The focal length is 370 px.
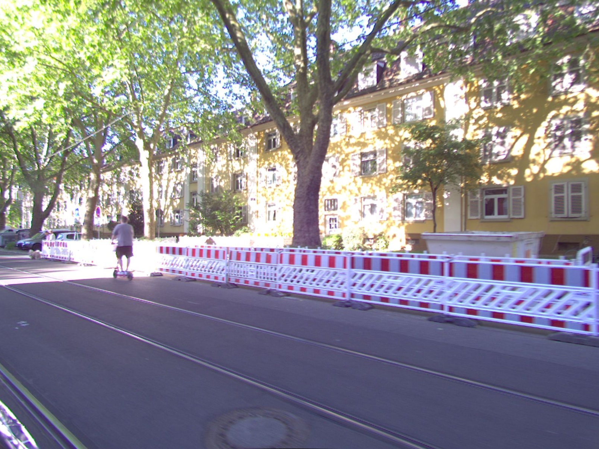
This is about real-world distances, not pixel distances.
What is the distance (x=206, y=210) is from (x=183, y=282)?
1942 centimetres

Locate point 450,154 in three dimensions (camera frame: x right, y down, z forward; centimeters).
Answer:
(694, -312, 1728)

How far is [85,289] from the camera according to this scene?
10.1m

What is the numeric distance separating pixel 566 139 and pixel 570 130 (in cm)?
41

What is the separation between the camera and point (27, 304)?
25.7ft

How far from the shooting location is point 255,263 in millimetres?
9887

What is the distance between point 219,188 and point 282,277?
25.8 meters

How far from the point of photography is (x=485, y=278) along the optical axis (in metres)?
6.26

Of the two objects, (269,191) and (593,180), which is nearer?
(593,180)

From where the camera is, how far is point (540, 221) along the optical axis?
18.4 meters

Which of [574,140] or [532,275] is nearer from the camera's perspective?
[532,275]

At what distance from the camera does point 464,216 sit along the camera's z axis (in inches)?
811

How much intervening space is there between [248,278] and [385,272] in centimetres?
577

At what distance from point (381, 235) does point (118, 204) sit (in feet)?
130

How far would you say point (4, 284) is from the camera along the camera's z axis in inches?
434

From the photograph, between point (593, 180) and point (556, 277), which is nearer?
point (556, 277)

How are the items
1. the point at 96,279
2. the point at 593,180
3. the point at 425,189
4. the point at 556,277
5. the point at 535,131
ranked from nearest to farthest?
the point at 556,277 → the point at 96,279 → the point at 593,180 → the point at 535,131 → the point at 425,189

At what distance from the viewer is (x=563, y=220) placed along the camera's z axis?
1774cm

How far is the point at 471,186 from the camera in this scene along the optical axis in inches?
675

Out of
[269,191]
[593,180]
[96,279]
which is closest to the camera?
[96,279]

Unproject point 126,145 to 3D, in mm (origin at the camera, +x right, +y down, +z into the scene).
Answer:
(-16571, -7307, 35351)

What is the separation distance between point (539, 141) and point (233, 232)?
2188cm

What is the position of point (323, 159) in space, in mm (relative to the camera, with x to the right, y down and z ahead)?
(799, -2118, 12442)
